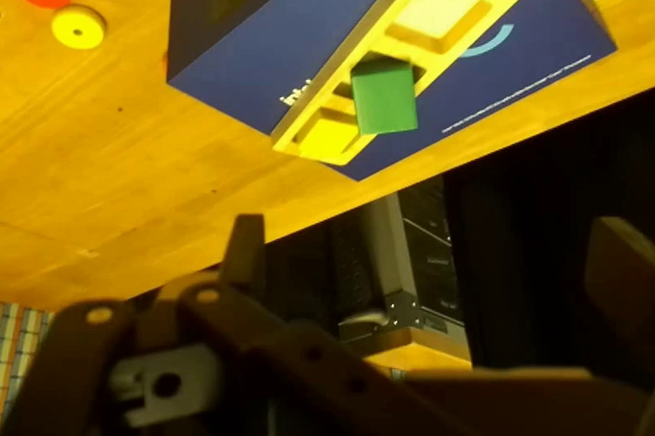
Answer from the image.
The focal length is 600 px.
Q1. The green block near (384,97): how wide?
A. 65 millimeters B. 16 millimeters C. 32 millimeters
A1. C.

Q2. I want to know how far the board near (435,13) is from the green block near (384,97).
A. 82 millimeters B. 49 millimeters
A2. B.

